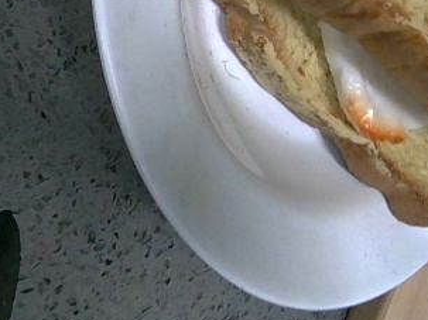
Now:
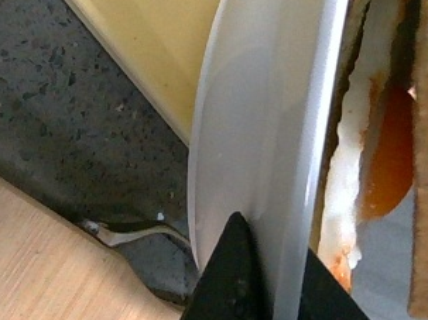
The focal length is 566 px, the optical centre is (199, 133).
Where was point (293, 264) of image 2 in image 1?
moved
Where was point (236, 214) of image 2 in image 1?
on the gripper
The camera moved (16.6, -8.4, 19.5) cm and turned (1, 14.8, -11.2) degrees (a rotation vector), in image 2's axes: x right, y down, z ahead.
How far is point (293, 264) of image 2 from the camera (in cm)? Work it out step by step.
Match in image 1: it moved, so can't triangulate
Depth by eye ≈ 7.3 cm
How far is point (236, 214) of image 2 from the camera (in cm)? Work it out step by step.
Match in image 1: it moves with the camera, so can't triangulate
Depth by eye ≈ 9.8 cm
